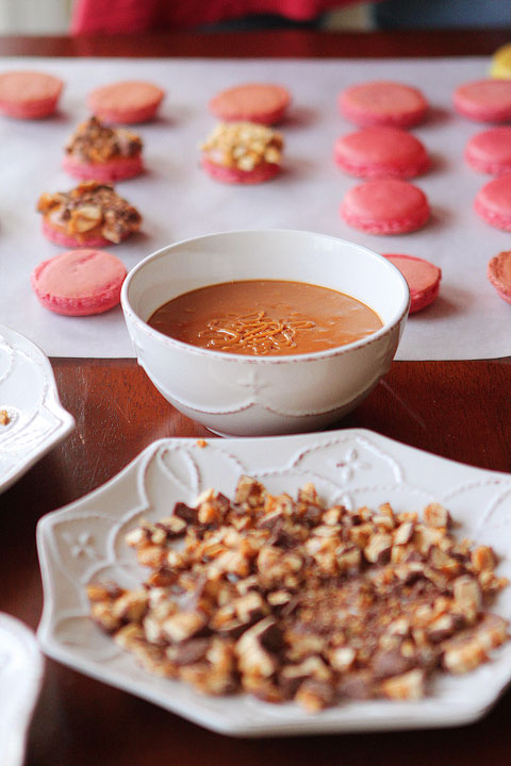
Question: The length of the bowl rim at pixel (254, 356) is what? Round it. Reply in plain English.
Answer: The length of the bowl rim at pixel (254, 356) is about 12 cm.

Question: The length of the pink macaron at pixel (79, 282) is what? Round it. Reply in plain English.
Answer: The length of the pink macaron at pixel (79, 282) is about 5 cm.

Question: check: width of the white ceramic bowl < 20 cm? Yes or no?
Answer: Yes

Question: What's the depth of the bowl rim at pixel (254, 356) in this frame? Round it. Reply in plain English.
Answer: From the lens, the bowl rim at pixel (254, 356) is about 55 cm away.

